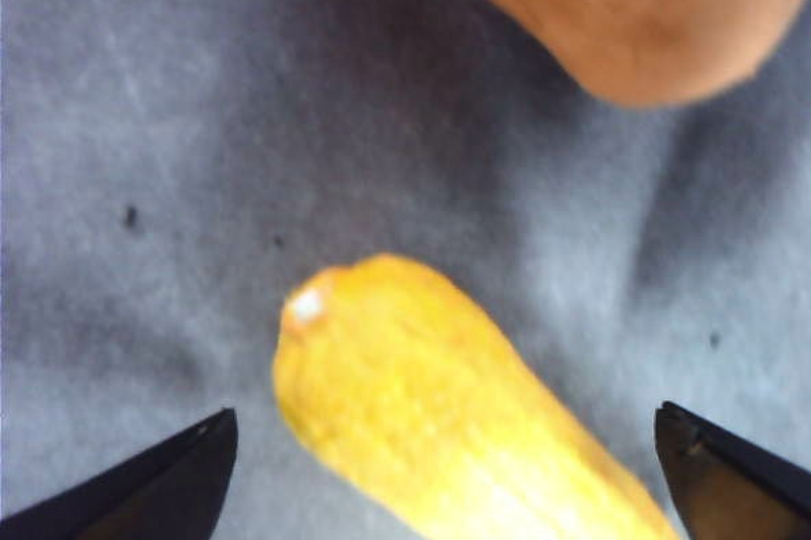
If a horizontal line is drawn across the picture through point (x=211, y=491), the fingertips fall above it.
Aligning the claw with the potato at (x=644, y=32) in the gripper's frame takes 3.0 centimeters right and 7.7 centimeters up.
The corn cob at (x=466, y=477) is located 1.8 centimeters from the end effector's fingertips.
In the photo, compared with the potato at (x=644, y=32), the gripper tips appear lower.
